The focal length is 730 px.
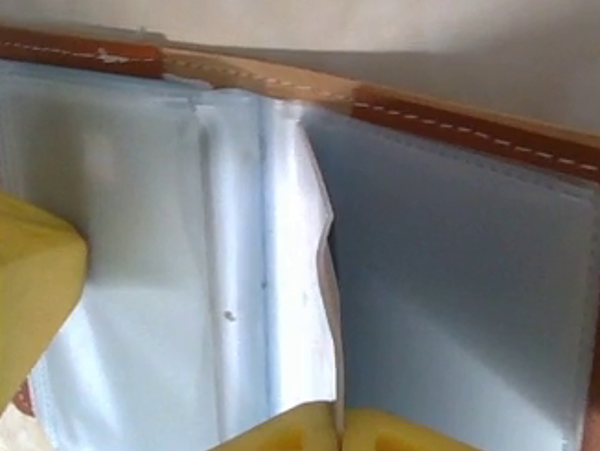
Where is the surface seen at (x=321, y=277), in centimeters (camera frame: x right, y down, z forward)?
(0.4, 0.9, 12.7)

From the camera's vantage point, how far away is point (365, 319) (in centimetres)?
13.0

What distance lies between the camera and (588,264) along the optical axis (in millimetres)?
107

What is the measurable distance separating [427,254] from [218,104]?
4.5 cm

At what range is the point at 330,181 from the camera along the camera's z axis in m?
0.123

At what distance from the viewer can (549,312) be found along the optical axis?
112 millimetres

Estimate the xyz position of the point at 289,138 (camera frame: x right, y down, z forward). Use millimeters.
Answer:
(-2, -15, 124)

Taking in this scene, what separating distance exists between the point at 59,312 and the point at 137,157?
0.037 metres

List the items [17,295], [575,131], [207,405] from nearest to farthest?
[575,131] < [17,295] < [207,405]

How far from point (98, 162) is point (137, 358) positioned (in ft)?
0.139

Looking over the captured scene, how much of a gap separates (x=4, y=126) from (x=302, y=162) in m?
0.074

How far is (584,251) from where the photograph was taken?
0.106 m

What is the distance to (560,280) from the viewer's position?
0.110 meters

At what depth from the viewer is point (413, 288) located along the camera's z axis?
0.403ft

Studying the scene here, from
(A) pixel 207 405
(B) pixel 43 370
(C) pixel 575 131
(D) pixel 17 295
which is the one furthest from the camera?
(B) pixel 43 370

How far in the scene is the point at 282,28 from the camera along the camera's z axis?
12.4 centimetres

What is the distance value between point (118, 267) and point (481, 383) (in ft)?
0.247

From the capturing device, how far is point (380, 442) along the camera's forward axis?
8.2cm

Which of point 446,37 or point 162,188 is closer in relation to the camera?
point 446,37

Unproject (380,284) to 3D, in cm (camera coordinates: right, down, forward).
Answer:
(1.4, 1.0, 12.6)

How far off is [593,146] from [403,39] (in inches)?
1.32

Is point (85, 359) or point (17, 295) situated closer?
point (17, 295)
